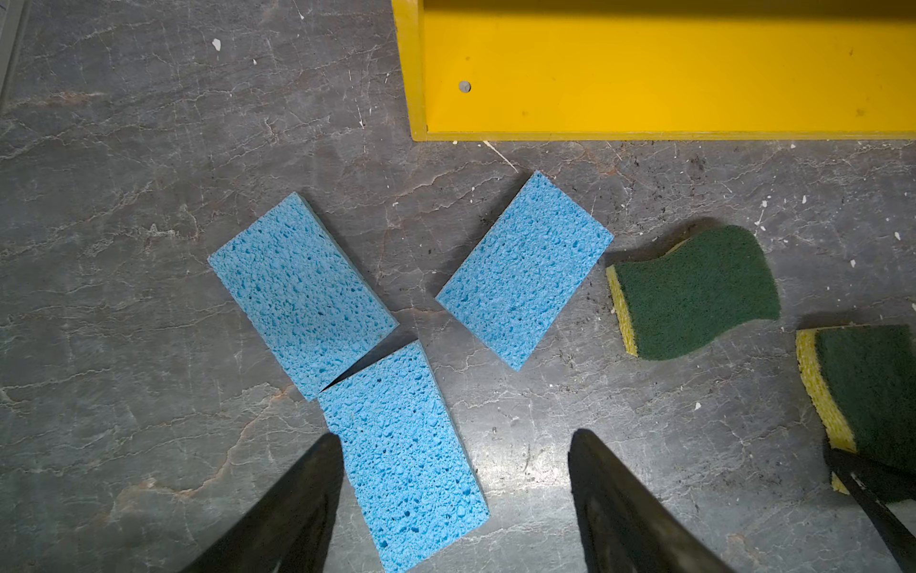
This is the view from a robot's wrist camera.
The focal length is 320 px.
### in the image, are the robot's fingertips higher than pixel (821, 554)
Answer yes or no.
Yes.

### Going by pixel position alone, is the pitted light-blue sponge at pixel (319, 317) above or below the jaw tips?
In the frame, the pitted light-blue sponge at pixel (319, 317) is above the jaw tips.

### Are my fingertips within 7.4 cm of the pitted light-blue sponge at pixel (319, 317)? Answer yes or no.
No

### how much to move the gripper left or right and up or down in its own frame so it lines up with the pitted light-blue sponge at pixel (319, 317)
Go 9.6 cm to the left and 3.8 cm down.

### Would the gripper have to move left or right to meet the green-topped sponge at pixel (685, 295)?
Confirmed: right.

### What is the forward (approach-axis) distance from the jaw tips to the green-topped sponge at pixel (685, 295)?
About 13.5 cm, forward only.

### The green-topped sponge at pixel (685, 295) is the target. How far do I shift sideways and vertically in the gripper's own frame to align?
Aligning the claw with the green-topped sponge at pixel (685, 295) in gripper coordinates takes 16.3 cm to the right and 2.8 cm down.

